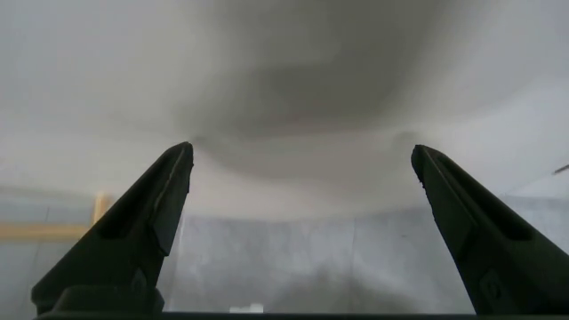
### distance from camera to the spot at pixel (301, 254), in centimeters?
approximately 77.3cm

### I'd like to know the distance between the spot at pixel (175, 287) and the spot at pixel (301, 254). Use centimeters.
approximately 44.2cm

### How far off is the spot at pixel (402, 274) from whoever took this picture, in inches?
approximately 25.8in

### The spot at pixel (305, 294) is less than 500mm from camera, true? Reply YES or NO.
NO

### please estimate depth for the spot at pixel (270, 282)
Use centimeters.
approximately 79.5cm

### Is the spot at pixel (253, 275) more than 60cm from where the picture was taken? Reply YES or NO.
YES

